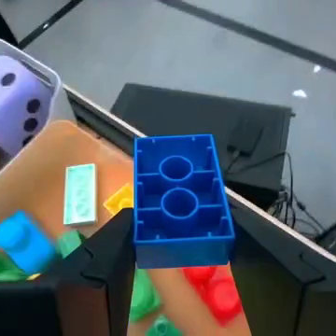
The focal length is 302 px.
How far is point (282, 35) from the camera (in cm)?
151.3
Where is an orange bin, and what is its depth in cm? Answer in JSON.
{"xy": [54, 140], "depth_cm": 29.7}
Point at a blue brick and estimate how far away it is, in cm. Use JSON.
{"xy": [180, 201], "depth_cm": 10.1}
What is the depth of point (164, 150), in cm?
11.5
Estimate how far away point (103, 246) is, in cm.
7.4
